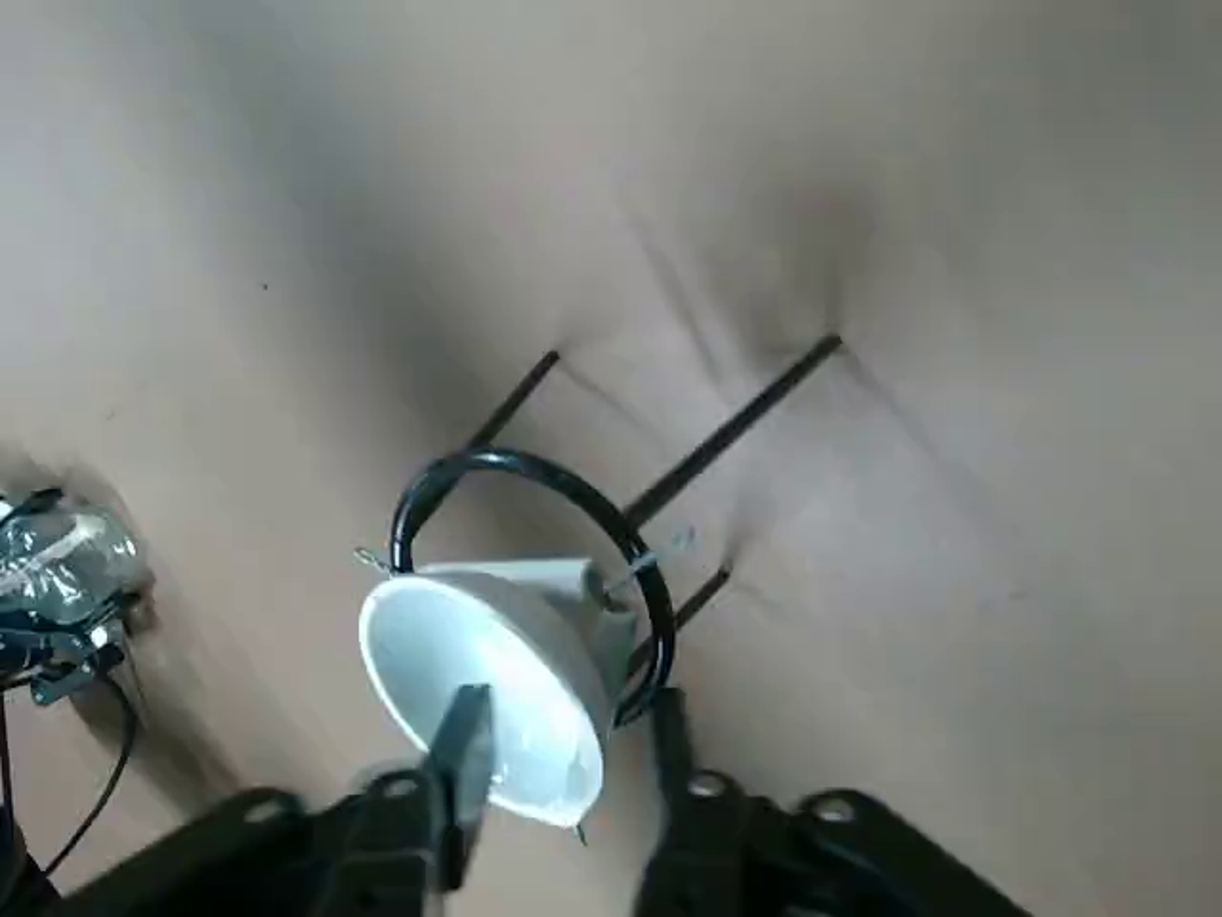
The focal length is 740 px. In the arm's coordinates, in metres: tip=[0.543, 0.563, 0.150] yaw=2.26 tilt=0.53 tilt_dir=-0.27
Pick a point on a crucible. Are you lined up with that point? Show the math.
Crucible: at (539, 711)
Where the gripper would land: (596, 689)
Gap right in the picture ≈ -0.011 m
Gap up in the picture ≈ -0.005 m
Picture right, in the arm's axes = (cos(yaw), sin(yaw)) = (cos(2.26), sin(2.26)) = (-0.636, 0.772)
Picture up, in the arm's axes = (-sin(yaw), cos(yaw)) = (-0.772, -0.636)
Move = gap right × picture right + gap up × picture up = -0.011 × (-0.636, 0.772) + (-0.005) × (-0.772, -0.636) = (0.011, -0.005) m
Target = tip + move = (0.543, 0.563) + (0.011, -0.005) = (0.554, 0.558) m
Distance to move = √(0.011² + (-0.005)²) = 0.012 m
Lined up (within 0.02 m)? 0.012 < 0.02, so yes
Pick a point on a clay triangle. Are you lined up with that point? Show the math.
Clay triangle: at (642, 564)
Where the gripper would land: (596, 689)
Gap right in the picture ≈ 0.004 m
Gap up in the picture ≈ 0.025 m
Picture right, in the arm's axes = (cos(yaw), sin(yaw)) = (cos(2.26), sin(2.26)) = (-0.636, 0.772)
Picture up, in the arm's axes = (-sin(yaw), cos(yaw)) = (-0.772, -0.636)
Move = gap right × picture right + gap up × picture up = 0.004 × (-0.636, 0.772) + 0.025 × (-0.772, -0.636) = (-0.022, -0.013) m
Target = tip + move = (0.543, 0.563) + (-0.022, -0.013) = (0.521, 0.550) m
Distance to move = √((-0.022)² + (-0.013)²) = 0.026 m
Lined up (within 0.02 m)? 0.026 ≥ 0.02, so no
